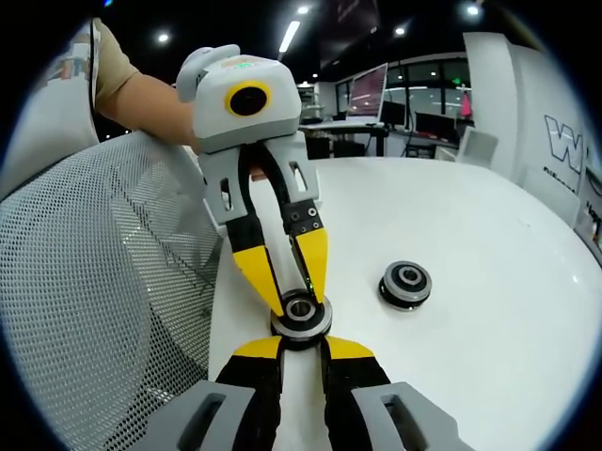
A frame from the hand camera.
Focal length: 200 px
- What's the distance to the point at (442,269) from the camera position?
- It's roughly 0.166 metres from the lens.
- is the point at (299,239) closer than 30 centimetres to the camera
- Yes.
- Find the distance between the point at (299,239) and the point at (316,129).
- Roughly 0.575 metres.
